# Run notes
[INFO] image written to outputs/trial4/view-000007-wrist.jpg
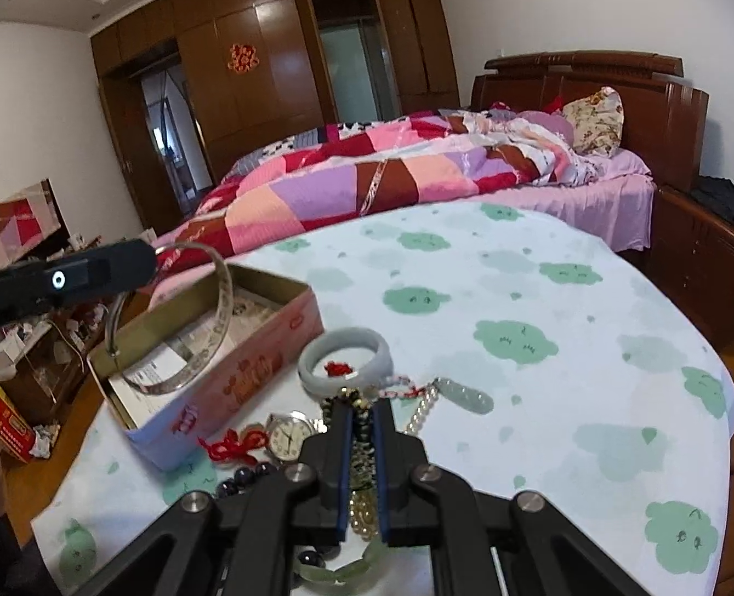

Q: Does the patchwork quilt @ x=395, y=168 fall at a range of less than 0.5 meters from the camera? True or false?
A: False
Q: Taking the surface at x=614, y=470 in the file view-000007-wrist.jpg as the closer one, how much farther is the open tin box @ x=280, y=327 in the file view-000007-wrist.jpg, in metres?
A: 0.130
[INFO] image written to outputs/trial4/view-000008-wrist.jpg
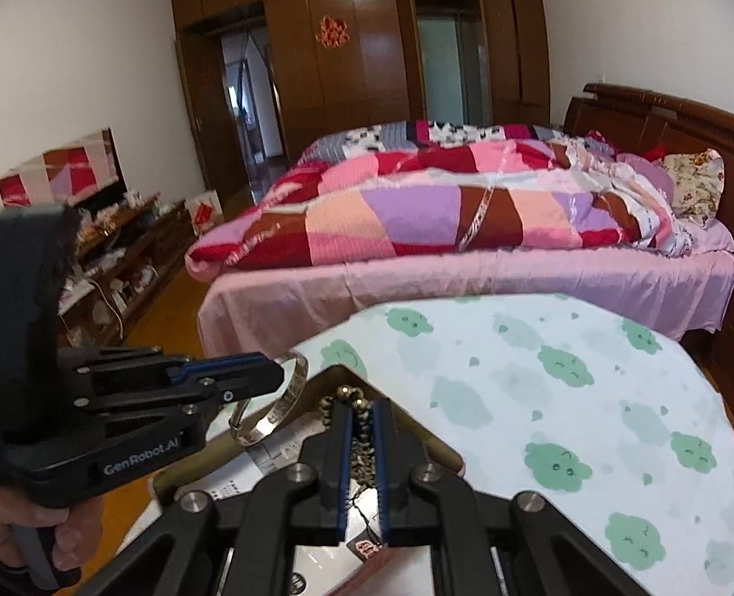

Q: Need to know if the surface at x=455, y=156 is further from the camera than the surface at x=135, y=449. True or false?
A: True
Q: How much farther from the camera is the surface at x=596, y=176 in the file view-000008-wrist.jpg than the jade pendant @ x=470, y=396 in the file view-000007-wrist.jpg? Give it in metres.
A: 0.820
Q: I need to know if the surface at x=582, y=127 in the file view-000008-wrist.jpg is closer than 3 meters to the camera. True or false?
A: True
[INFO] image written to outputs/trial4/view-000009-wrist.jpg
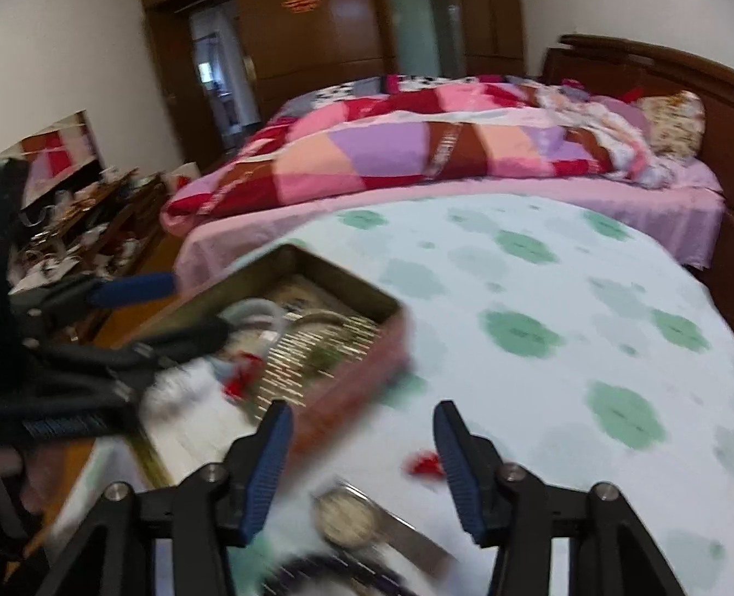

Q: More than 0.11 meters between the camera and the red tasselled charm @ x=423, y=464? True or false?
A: True
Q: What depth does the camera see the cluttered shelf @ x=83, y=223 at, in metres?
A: 1.352
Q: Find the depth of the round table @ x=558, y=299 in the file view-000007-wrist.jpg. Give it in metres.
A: 0.277
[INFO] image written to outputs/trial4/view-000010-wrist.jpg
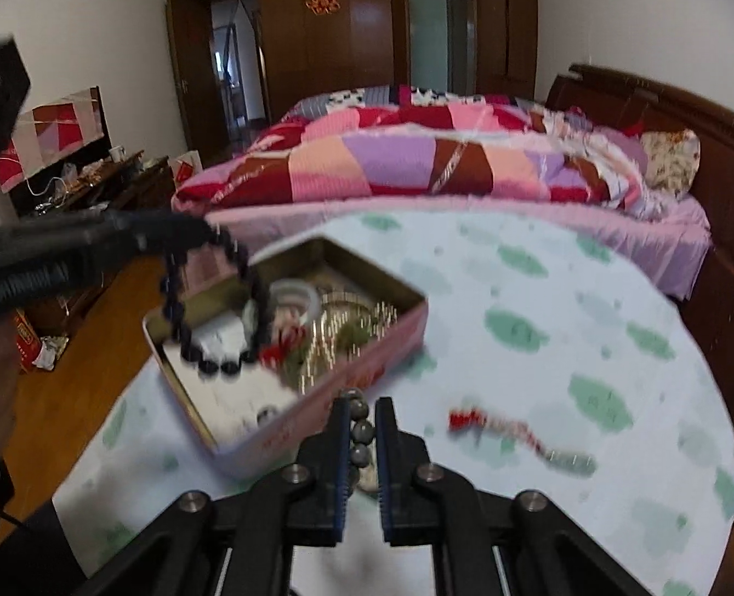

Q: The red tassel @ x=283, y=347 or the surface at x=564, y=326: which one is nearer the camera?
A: red tassel @ x=283, y=347
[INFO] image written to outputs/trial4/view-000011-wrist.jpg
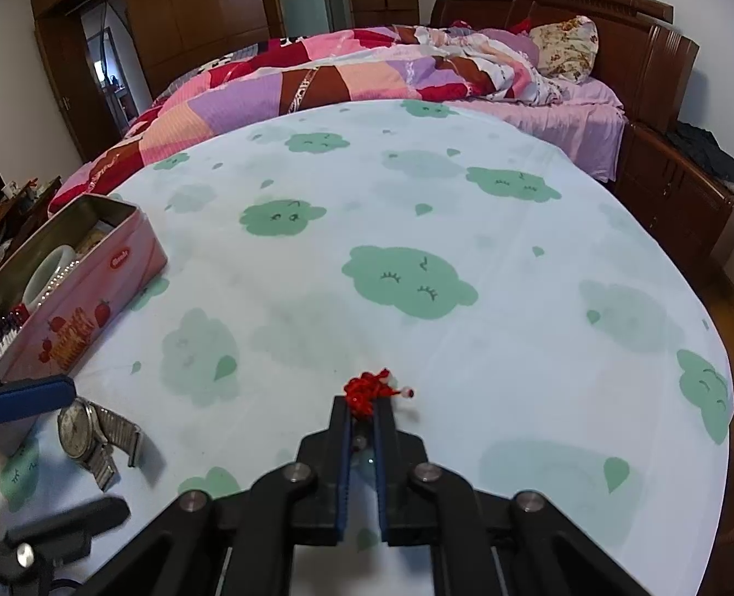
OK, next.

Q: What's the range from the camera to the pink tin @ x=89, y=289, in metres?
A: 0.157
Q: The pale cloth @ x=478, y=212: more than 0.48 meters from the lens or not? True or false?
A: False
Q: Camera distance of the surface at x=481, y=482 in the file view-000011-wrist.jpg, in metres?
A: 0.101
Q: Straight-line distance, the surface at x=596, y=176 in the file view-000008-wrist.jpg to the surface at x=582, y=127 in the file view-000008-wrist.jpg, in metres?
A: 1.344
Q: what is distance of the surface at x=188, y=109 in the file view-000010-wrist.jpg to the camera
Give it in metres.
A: 2.681
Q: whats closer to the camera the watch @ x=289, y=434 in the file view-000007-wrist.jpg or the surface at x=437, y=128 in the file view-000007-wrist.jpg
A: watch @ x=289, y=434 in the file view-000007-wrist.jpg
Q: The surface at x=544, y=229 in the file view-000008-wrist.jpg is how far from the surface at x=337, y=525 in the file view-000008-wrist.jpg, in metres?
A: 0.937
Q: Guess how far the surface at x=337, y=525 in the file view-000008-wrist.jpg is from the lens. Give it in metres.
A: 0.063
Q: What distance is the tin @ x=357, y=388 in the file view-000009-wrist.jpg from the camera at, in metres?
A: 0.204
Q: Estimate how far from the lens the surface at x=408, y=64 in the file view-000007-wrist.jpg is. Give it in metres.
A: 2.752
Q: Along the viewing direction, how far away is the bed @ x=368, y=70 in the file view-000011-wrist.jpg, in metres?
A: 0.807
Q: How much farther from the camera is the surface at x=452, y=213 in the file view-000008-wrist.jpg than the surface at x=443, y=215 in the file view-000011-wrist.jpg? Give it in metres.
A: 0.624
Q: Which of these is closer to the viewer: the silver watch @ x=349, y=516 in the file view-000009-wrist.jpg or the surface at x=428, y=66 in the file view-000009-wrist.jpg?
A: silver watch @ x=349, y=516 in the file view-000009-wrist.jpg
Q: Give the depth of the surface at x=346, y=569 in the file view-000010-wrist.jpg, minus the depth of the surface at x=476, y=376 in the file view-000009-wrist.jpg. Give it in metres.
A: -0.077
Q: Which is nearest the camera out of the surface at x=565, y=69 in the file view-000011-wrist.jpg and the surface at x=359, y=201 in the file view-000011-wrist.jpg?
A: surface at x=359, y=201 in the file view-000011-wrist.jpg
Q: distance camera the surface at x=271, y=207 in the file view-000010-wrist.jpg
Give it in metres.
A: 0.858
